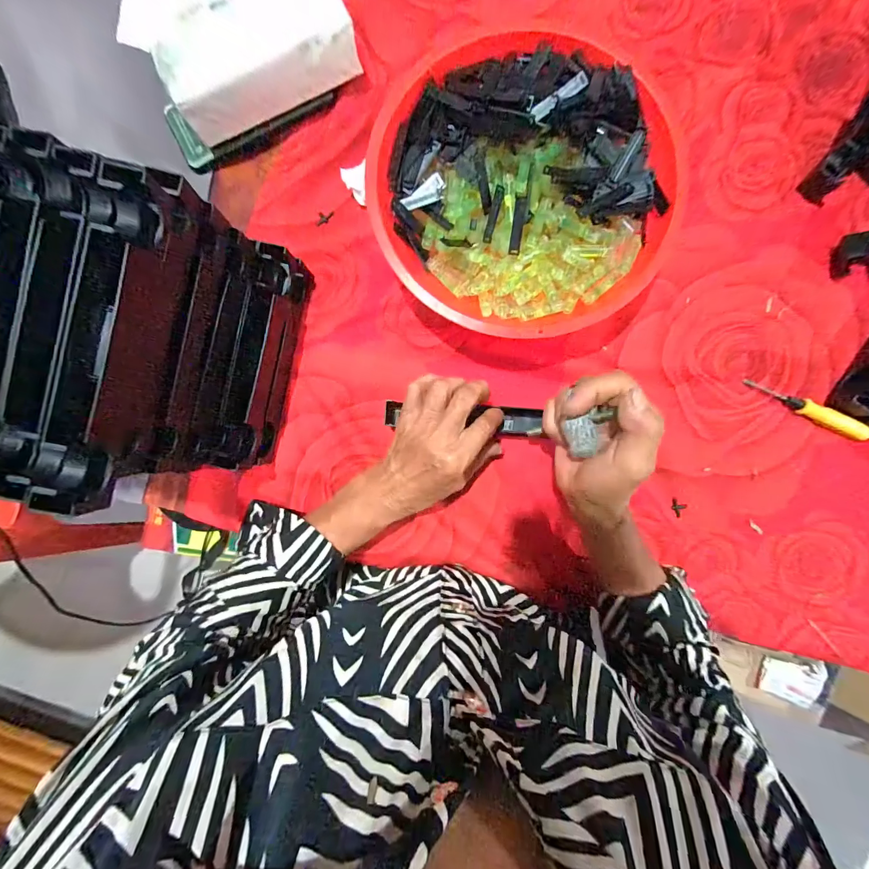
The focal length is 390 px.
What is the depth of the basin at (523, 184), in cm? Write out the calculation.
Opposite edges: (365, 180), (681, 180)
Real size: about 27.3 cm
Apparent size = 681 - 365 = 316 px
Depth = focal length * real size / apparent size = 390 * 27.3 / 316 = 33.7 cm
